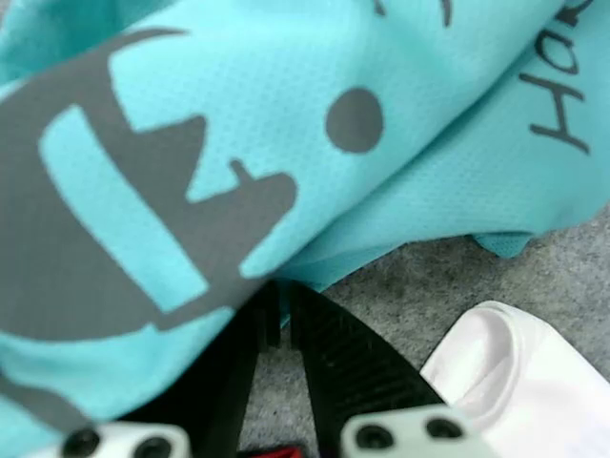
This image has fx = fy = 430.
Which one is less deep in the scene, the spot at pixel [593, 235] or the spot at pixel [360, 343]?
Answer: The spot at pixel [360, 343].
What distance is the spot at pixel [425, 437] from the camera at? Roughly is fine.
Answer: 7 centimetres.
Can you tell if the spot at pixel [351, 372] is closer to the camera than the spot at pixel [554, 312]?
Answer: Yes.
